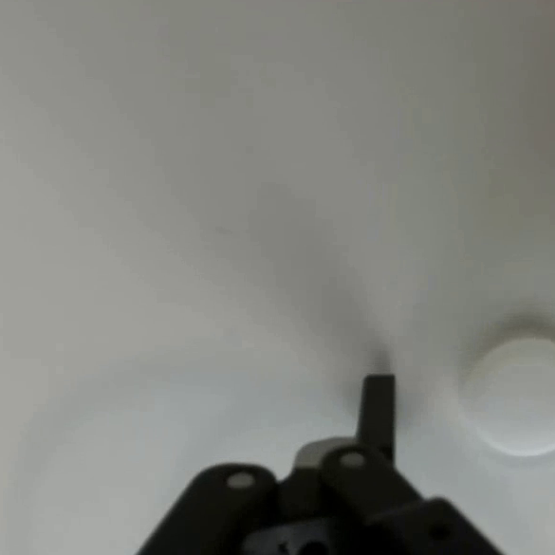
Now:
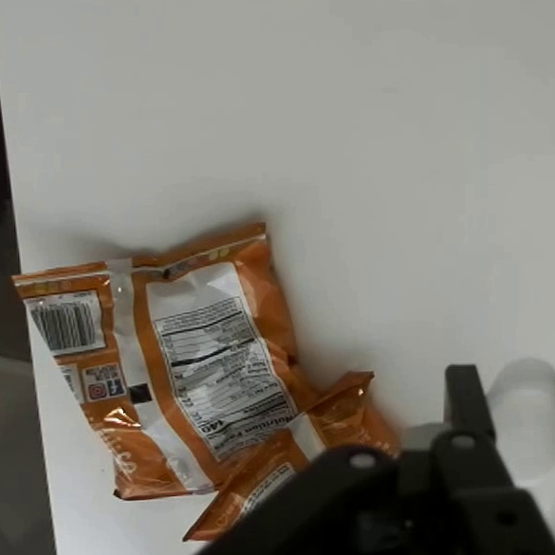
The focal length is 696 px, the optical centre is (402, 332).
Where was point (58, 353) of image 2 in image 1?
out of view
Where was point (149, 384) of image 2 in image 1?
out of view
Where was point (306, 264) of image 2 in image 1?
out of view
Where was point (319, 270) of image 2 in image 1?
out of view
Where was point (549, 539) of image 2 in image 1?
on the gripper
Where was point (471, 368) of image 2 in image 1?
on the gripper
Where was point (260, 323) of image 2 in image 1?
out of view
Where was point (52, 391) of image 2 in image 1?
out of view
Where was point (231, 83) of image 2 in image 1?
out of view
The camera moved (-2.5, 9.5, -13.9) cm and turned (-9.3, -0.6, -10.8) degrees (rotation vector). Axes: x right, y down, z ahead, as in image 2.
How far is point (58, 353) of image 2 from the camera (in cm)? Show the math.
Match in image 1: out of view, so can't triangulate
Estimated depth ≈ 35.0 cm
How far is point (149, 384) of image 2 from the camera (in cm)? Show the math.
Match in image 1: out of view, so can't triangulate
Estimated depth ≈ 35.2 cm
